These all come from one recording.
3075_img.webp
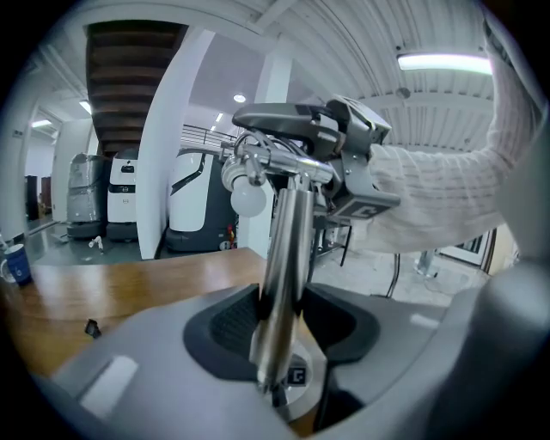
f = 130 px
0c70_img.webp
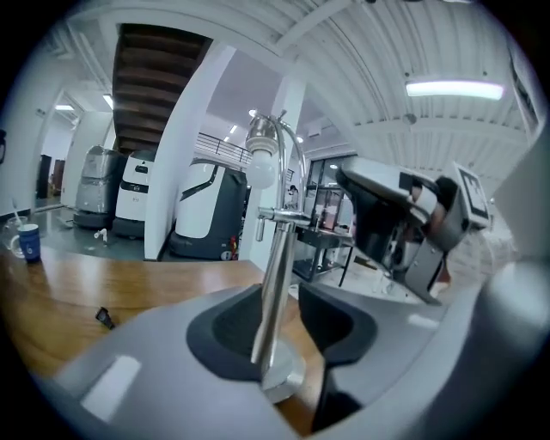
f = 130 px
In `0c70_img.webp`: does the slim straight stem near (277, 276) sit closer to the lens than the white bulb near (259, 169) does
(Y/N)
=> Y
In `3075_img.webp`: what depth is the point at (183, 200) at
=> 100 cm
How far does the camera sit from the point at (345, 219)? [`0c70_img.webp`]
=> 565 cm
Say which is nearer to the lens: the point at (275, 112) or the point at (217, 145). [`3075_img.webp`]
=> the point at (275, 112)
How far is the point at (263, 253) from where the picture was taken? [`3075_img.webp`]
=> 112 cm
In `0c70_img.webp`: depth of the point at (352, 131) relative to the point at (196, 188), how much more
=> 68 cm
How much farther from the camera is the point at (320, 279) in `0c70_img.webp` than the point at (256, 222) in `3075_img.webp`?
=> 94 cm
